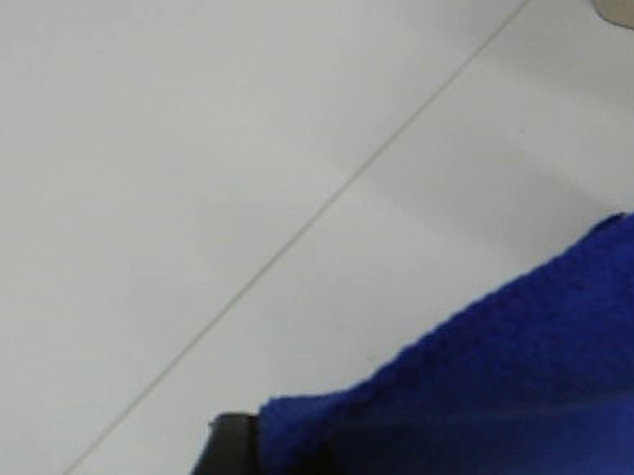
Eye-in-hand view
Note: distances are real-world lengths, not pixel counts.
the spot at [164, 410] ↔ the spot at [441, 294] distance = 0.241m
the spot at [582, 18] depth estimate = 0.737m
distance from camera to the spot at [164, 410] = 0.649m
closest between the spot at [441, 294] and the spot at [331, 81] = the spot at [441, 294]
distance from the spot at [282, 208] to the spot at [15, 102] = 0.371m
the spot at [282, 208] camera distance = 0.721m
